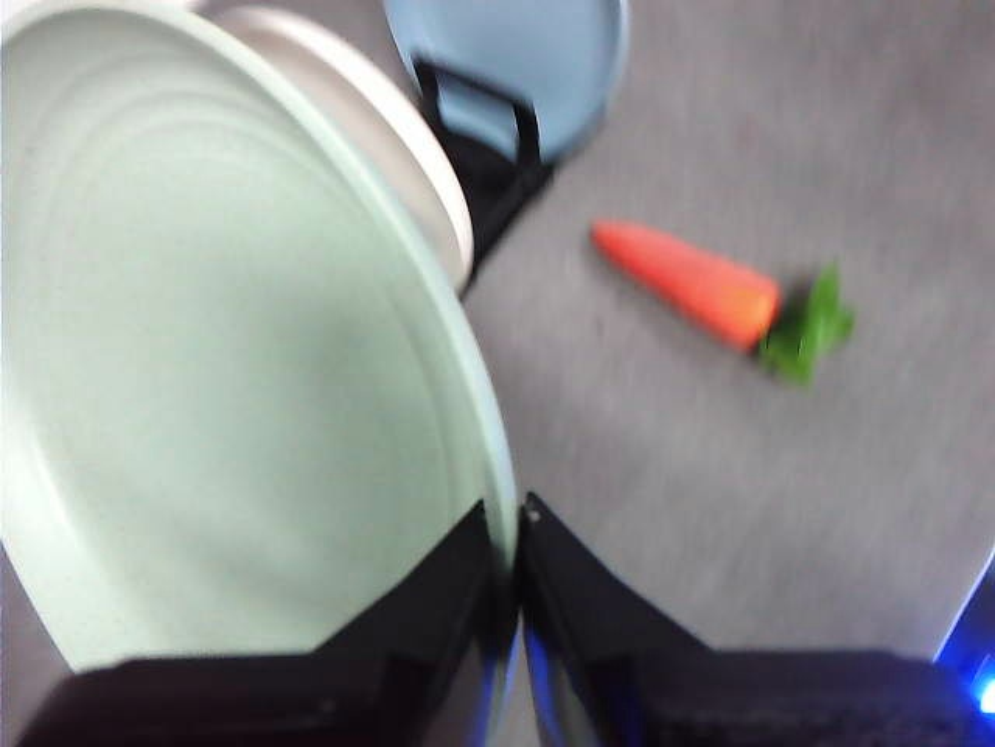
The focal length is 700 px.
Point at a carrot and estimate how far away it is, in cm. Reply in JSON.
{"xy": [720, 294], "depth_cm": 42.8}
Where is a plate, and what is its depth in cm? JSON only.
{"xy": [254, 419], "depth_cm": 17.8}
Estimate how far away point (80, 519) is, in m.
0.216
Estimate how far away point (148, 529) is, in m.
0.208
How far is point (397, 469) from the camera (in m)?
0.156
